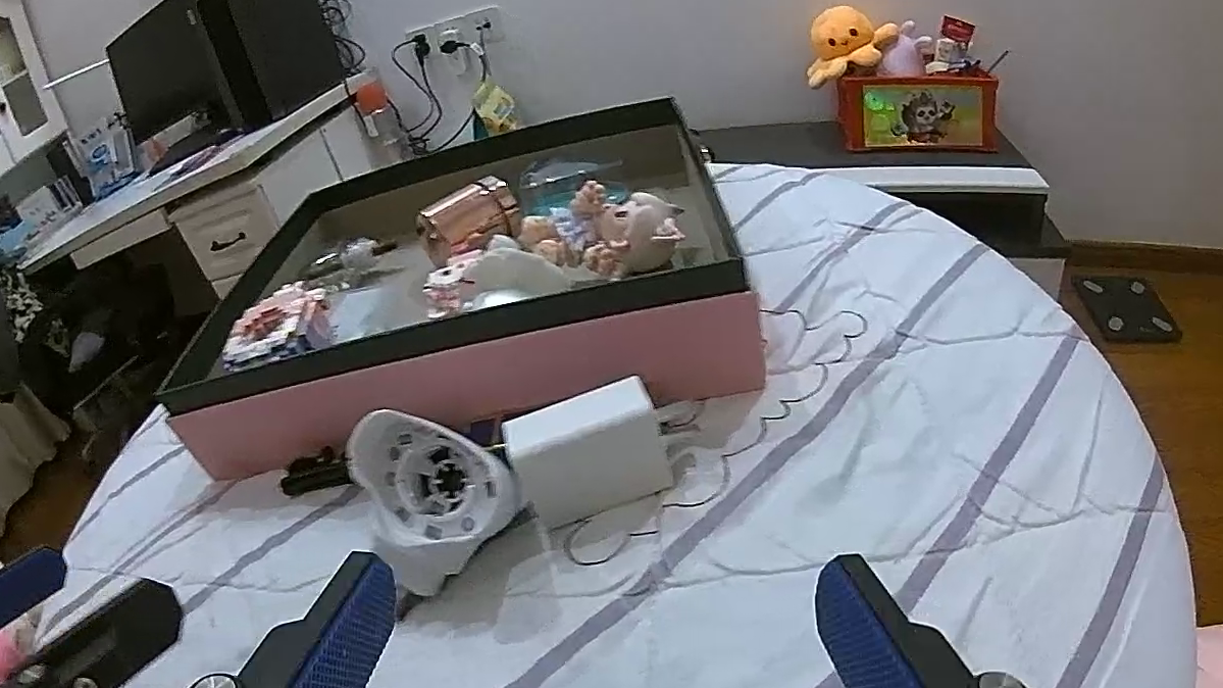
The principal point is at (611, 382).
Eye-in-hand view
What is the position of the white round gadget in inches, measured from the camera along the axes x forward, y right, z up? (8.2, -2.2, -1.2)
